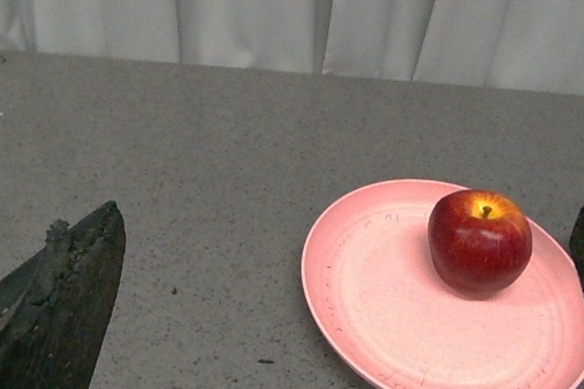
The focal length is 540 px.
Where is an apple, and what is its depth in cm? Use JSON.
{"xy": [481, 246], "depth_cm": 39.6}
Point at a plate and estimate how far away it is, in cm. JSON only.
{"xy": [505, 357], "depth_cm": 39.1}
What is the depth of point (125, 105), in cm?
65.1
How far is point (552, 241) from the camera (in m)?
0.455
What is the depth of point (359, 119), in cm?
65.6
